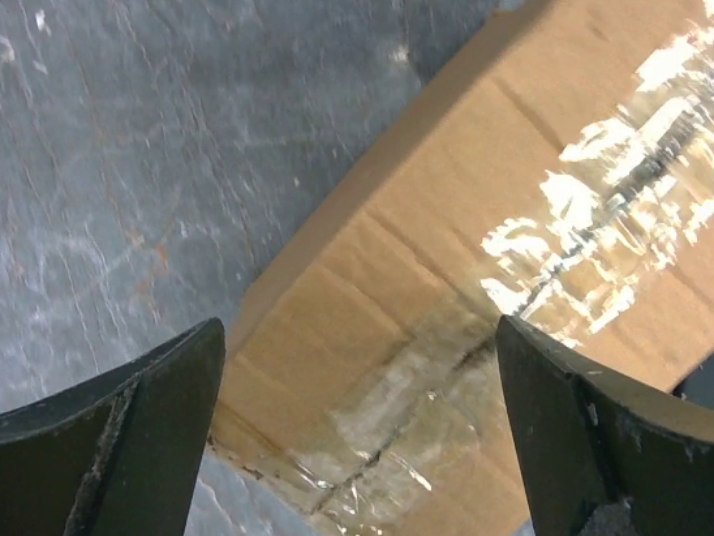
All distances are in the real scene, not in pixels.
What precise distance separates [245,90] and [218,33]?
1.25 inches

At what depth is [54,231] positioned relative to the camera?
0.288m

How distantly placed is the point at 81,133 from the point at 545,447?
27.7cm

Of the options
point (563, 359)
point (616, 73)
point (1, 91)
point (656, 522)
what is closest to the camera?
point (656, 522)

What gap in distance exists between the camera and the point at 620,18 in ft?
0.438

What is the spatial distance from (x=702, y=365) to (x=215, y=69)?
324 mm

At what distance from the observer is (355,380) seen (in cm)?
15.6

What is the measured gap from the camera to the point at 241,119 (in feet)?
0.900

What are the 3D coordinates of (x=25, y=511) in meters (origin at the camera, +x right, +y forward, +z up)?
(-0.041, 0.064, -0.030)

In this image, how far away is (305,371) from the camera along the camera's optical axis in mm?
155

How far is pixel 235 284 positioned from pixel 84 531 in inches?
8.64

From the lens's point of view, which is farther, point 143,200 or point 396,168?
point 143,200

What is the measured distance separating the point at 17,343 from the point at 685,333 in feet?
1.102

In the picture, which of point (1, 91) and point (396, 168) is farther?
point (1, 91)

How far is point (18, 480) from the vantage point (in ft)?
0.206

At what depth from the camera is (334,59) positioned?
268 millimetres

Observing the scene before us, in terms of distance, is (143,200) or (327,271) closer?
(327,271)

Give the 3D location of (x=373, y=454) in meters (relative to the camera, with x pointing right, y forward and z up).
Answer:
(0.005, 0.161, -0.059)

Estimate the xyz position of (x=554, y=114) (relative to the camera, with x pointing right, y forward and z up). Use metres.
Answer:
(0.054, 0.139, 0.042)

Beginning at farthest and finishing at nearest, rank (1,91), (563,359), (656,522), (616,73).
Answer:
(1,91) → (616,73) → (563,359) → (656,522)

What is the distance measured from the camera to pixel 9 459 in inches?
2.41

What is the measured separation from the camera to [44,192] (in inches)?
11.17

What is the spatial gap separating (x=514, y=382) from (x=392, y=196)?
0.197ft
